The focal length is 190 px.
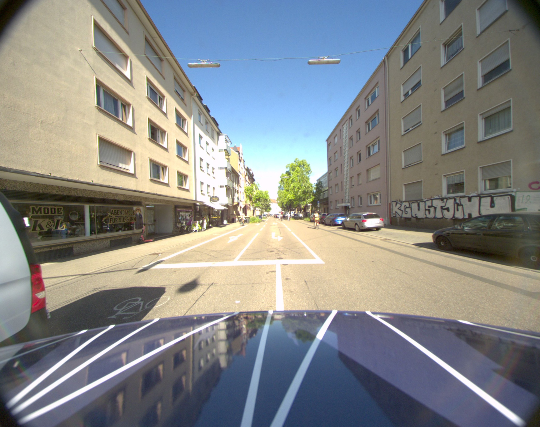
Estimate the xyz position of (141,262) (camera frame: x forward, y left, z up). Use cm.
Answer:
(756, 518, -187)

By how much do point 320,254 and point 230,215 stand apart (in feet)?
98.6

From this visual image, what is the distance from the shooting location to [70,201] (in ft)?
25.4

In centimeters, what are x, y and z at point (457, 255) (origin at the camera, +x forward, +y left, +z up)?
(697, -685, -147)

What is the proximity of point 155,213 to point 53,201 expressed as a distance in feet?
27.0

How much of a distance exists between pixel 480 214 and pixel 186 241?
17.0 metres

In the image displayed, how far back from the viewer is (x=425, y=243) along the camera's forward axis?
9.34 metres

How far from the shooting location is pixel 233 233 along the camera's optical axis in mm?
17908

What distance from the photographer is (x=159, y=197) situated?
12112 millimetres

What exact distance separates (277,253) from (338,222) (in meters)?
14.4

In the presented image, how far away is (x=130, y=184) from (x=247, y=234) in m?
8.61

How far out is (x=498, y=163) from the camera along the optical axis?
9118 mm

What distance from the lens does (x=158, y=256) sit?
333 inches

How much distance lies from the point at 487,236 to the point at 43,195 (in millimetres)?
14763

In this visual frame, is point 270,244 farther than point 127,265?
Yes

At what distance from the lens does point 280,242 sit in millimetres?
10800

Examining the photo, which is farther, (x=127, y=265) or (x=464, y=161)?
(x=464, y=161)

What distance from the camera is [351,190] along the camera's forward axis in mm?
26516

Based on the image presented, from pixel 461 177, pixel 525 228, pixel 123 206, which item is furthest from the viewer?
pixel 461 177

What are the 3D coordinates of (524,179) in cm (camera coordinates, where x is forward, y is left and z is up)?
(819, -1094, 157)

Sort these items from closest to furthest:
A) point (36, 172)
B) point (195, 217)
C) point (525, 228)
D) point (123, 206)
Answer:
point (525, 228)
point (36, 172)
point (123, 206)
point (195, 217)

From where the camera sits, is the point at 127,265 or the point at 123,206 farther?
the point at 123,206

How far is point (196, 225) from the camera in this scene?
18652mm
